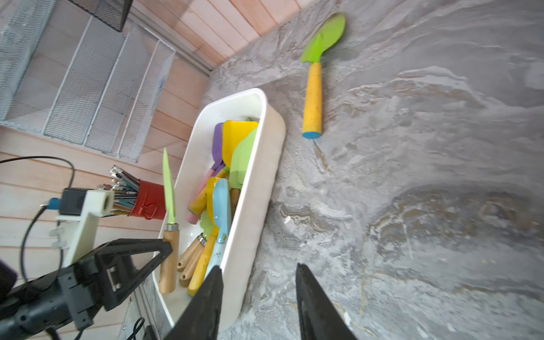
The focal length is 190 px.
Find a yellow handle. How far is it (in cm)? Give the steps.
Location: (314, 93)
Endpoints: (311, 139), (315, 63)
Apparent span = √((315 − 311)² + (139 − 63)²) = 76 px
Real span ≈ 10.3 cm
Depth = focal length × real span ÷ apparent span = 190 × 10.3 ÷ 76 = 25.8 cm
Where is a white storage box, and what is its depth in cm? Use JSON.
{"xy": [246, 104], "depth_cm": 33.5}
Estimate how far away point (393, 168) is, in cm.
19.3
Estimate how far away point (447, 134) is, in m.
0.170
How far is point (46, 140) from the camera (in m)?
0.476
